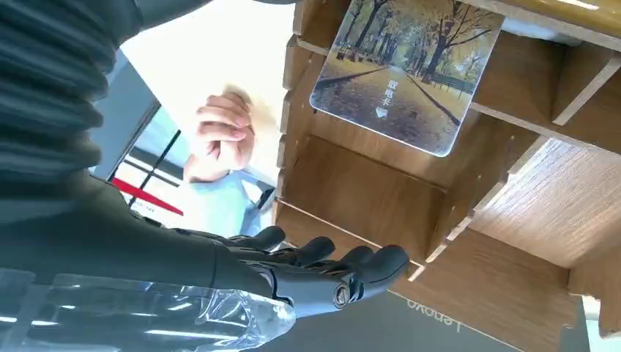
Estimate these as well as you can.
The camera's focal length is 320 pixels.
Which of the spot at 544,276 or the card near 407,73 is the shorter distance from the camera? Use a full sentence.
Of the spot at 544,276 and the card near 407,73, the shallower in depth is the card near 407,73.
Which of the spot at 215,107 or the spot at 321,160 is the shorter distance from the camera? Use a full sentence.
Of the spot at 215,107 and the spot at 321,160, the shallower in depth is the spot at 321,160.
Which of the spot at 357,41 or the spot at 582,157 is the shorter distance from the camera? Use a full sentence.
Of the spot at 357,41 and the spot at 582,157, the shallower in depth is the spot at 357,41.
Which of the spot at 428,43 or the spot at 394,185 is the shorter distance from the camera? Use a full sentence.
Of the spot at 428,43 and the spot at 394,185, the shallower in depth is the spot at 428,43.
